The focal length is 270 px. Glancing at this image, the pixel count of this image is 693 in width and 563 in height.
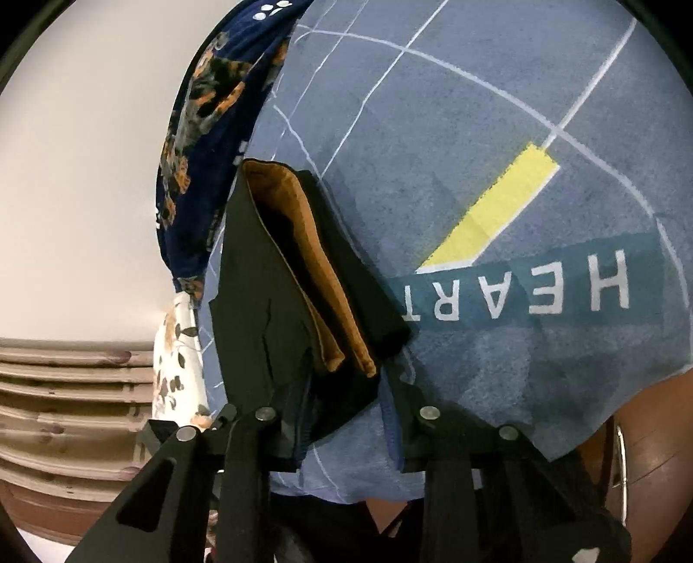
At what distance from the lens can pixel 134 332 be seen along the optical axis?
0.907 m

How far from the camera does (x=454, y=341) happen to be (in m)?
0.109

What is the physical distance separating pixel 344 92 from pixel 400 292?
17.0 cm

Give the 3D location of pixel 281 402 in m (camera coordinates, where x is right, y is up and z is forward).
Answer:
(-0.022, -0.038, 0.085)

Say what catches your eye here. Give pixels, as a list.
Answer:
- pants (277, 312)

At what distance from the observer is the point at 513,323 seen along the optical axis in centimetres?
8.7

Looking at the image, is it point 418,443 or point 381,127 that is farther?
point 381,127

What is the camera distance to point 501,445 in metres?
0.060

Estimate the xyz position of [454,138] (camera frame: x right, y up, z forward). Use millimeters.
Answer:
(53, 75, 105)

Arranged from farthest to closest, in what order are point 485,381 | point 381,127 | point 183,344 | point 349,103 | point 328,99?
point 183,344, point 328,99, point 349,103, point 381,127, point 485,381

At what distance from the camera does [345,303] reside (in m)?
0.125

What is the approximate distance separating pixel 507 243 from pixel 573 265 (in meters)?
0.029

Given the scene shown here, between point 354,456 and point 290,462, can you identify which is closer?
point 290,462

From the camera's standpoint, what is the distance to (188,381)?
25.64 inches

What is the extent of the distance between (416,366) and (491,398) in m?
0.042

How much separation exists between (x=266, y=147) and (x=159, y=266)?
2.233 ft

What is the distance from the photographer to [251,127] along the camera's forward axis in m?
0.368

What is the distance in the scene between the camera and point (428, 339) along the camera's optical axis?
0.120 meters
